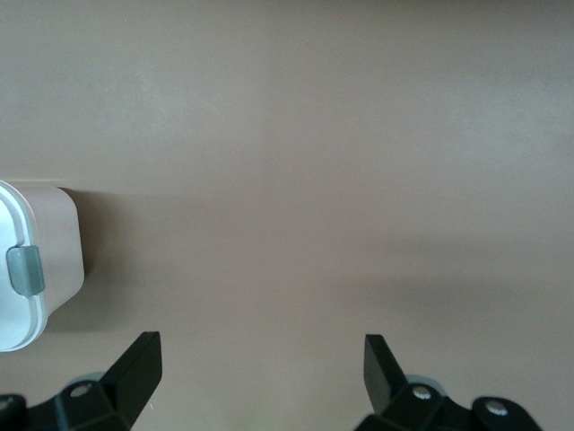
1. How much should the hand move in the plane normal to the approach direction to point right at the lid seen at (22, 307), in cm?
left 33.3cm and down 9.1cm
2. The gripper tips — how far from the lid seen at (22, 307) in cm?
approximately 44.3cm
